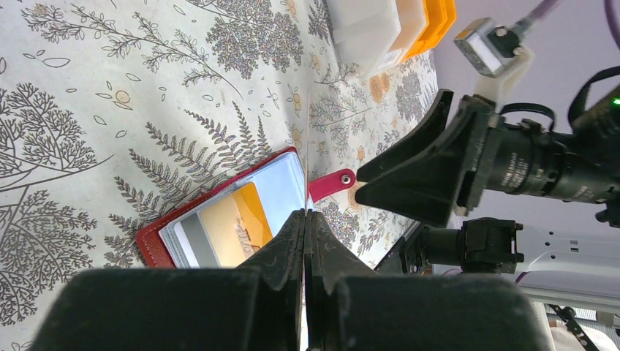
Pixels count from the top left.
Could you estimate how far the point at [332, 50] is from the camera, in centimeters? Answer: 36.8 cm.
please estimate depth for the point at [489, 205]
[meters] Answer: 0.782 m.
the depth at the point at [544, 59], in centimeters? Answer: 64.3 cm.
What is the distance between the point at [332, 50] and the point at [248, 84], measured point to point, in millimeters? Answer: 153 mm.
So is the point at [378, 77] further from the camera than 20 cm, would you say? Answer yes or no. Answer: Yes.
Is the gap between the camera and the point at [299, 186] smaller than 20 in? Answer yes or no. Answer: Yes.
